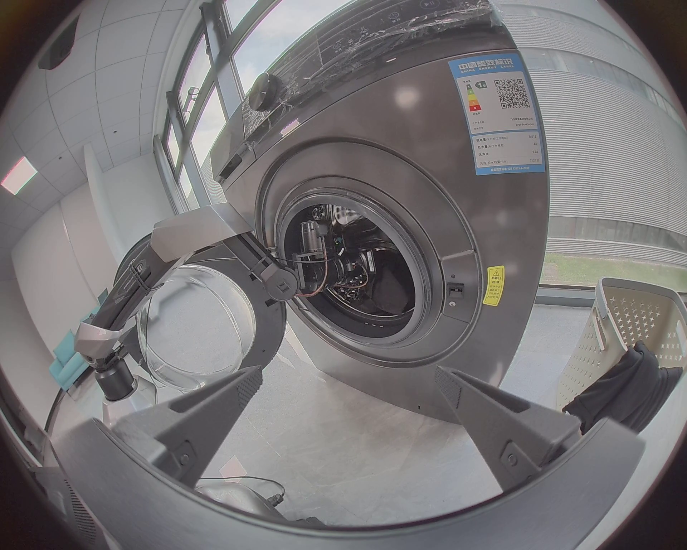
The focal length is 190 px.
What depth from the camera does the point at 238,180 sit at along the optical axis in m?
0.34

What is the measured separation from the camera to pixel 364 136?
17.4cm

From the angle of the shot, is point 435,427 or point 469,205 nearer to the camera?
point 469,205

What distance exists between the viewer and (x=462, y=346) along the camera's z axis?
24.7 cm

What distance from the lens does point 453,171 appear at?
0.485 feet

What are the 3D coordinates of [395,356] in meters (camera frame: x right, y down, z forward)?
(0.110, 0.172, 0.365)

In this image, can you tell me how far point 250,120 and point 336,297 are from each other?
0.43 meters

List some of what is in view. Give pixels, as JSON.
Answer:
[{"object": "plain white wall", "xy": [42, 264]}, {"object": "white tiled ceiling", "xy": [122, 86]}]

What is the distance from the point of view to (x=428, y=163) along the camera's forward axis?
0.515 ft

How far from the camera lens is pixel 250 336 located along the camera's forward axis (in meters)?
0.43

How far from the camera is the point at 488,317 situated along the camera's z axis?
0.20 metres

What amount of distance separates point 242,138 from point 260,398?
0.88m

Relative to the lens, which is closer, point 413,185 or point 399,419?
point 413,185

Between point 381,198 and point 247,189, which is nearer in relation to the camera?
point 381,198

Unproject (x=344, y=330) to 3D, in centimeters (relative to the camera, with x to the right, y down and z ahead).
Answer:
(0.1, 13.2, 42.9)

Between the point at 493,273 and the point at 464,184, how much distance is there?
10.2 cm

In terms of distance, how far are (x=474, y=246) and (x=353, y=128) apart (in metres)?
0.19

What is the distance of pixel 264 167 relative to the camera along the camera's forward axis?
0.28m
